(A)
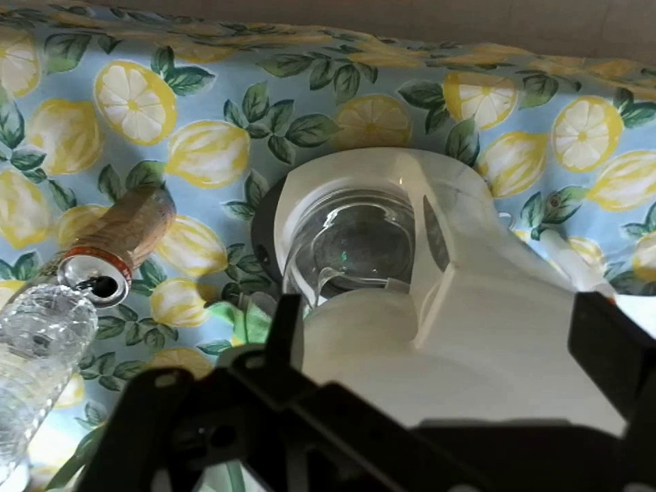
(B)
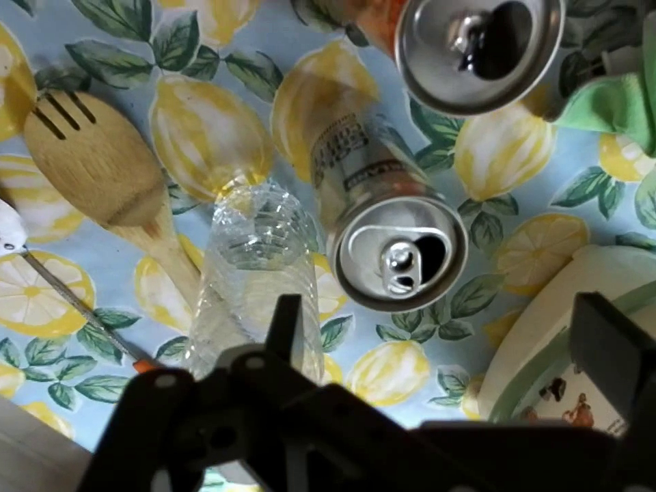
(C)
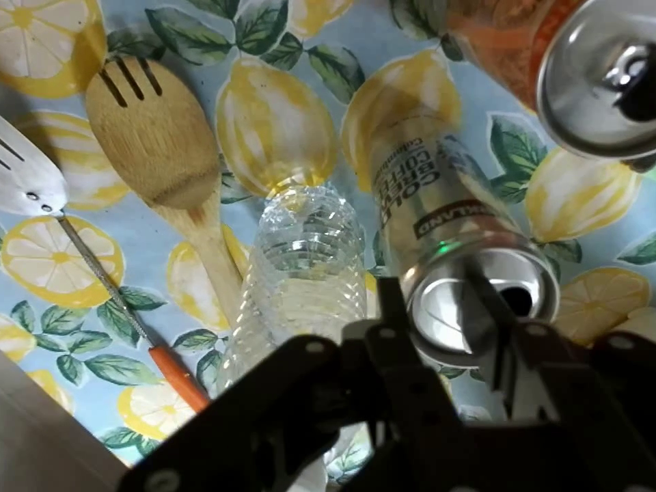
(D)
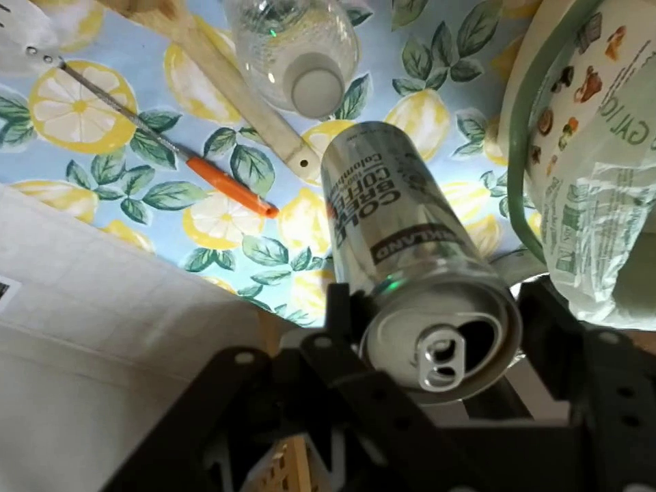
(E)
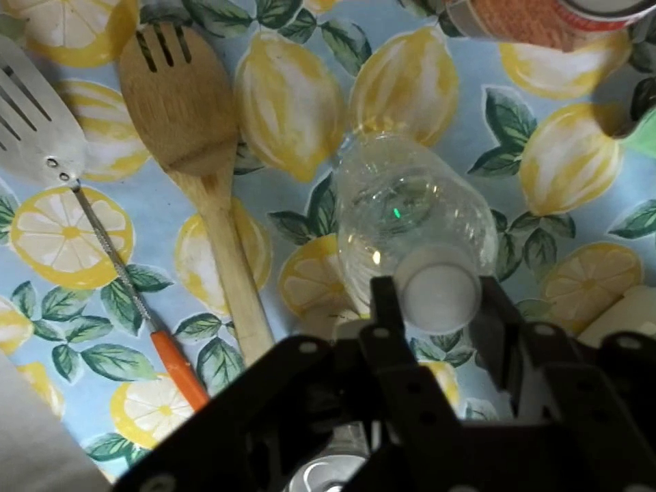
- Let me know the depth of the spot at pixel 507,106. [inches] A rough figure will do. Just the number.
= 13
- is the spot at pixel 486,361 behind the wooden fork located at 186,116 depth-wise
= Nope.
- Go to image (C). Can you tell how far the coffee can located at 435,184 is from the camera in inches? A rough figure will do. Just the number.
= 8
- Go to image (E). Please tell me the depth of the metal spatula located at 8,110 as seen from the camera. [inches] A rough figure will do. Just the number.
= 12
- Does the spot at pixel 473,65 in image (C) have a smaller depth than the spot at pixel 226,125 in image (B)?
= Yep.
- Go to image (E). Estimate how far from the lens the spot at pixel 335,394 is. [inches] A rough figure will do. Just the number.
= 5
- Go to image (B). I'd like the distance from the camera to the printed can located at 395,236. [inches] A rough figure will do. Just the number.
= 8
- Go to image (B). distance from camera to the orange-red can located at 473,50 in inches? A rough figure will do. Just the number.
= 6
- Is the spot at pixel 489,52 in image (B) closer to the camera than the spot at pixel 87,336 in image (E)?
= Yep.
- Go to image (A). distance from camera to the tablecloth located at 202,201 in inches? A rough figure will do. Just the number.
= 21
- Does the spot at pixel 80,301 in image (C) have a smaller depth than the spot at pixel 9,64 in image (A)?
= Yep.
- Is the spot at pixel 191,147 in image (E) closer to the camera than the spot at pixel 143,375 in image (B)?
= Nope.
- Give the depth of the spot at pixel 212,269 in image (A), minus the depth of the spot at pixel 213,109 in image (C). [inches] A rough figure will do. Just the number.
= 12
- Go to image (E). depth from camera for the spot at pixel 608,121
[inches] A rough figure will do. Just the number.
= 13
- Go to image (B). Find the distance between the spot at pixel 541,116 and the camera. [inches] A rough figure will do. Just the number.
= 13
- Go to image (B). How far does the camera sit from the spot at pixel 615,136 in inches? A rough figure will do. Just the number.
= 14
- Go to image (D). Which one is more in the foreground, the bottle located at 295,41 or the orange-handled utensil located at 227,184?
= bottle
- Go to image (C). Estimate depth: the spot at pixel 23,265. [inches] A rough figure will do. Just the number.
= 14
